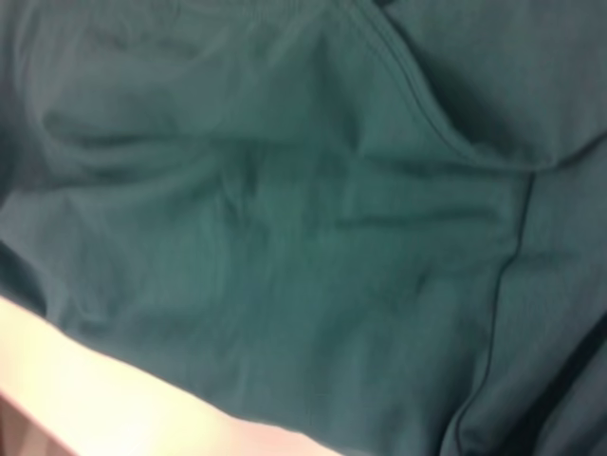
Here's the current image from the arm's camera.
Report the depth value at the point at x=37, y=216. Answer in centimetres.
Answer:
33.3 centimetres
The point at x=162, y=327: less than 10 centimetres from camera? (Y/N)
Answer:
N
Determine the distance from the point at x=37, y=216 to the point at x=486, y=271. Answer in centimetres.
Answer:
25.2 centimetres
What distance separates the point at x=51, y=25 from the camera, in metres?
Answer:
0.338 metres
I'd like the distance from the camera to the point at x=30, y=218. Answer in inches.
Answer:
13.2 inches
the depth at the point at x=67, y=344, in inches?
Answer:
13.4 inches
